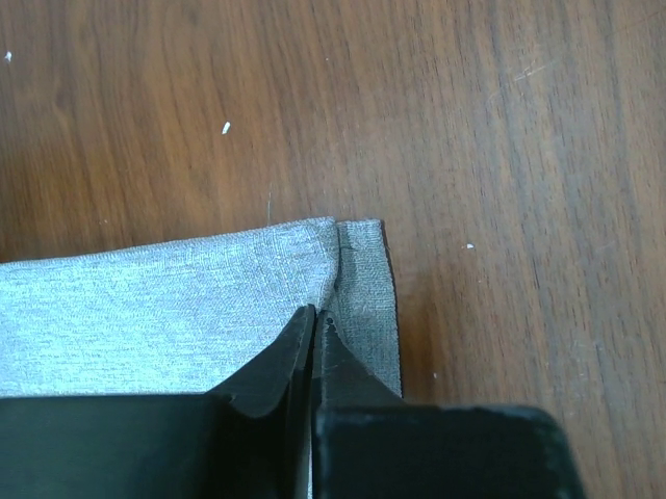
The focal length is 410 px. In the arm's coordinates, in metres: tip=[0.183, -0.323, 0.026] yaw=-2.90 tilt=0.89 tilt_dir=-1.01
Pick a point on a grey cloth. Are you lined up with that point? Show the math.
Grey cloth: pixel (164, 317)
Spot straight below the gripper: (331, 313)
Error right in the image ≈ -0.070 m
Error up in the image ≈ -0.003 m
Image right, in the arm's axes = (cos(yaw), sin(yaw)) = (cos(-2.90), sin(-2.90)) = (-0.971, -0.239)
Image up, in the arm's axes = (-sin(yaw), cos(yaw)) = (0.239, -0.971)
Move = error right * image right + error up * image up = -0.070 * (-0.971, -0.239) + (-0.003) * (0.239, -0.971) = (0.067, 0.020) m
Goal = tip + move = (0.183, -0.323) + (0.067, 0.020) = (0.250, -0.303) m
Distance to move = sqrt(0.067^2 + 0.020^2) = 0.070 m
Lined up (within 0.02 m)? 0.070 >= 0.02, so no
